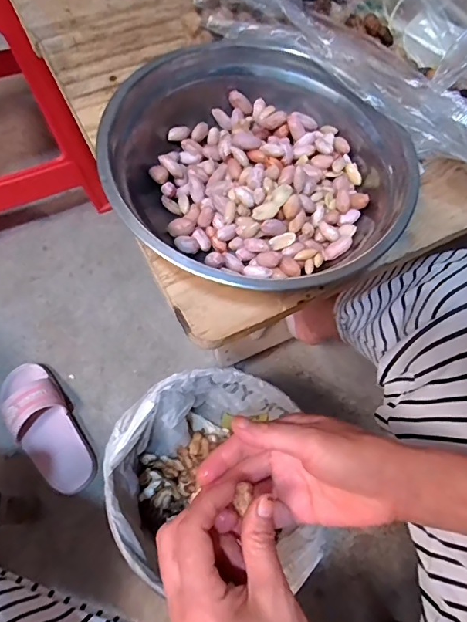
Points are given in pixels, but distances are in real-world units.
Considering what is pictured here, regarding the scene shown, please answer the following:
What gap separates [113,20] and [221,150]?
211 mm

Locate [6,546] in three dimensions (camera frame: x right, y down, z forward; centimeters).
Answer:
(-34.7, 36.0, 65.8)

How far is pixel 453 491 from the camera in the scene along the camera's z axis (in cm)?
27.1

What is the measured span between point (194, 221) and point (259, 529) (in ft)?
0.673

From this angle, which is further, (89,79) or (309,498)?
(89,79)

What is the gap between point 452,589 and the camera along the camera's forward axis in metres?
0.358

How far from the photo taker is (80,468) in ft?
2.353

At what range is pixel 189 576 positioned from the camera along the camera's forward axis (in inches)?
9.17

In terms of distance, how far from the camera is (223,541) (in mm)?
276

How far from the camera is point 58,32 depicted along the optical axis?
395mm

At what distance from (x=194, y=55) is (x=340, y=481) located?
0.309 m

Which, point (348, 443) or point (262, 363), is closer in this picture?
point (348, 443)

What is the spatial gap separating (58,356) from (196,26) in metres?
0.636

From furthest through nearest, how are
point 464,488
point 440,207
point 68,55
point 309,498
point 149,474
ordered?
point 149,474 → point 68,55 → point 440,207 → point 309,498 → point 464,488

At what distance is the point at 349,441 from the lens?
27.8 centimetres

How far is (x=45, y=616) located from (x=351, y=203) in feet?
1.415

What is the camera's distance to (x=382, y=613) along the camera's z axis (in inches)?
27.40

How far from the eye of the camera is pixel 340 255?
29.3 centimetres

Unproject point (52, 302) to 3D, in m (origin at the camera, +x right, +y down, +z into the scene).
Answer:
(-0.367, -0.018, 0.872)

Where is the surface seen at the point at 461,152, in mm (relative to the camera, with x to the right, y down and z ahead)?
(151, -105, 283)

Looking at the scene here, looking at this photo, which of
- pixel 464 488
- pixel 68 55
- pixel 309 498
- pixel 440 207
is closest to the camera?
pixel 464 488

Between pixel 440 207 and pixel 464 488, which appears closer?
pixel 464 488

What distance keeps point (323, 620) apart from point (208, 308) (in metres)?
0.637
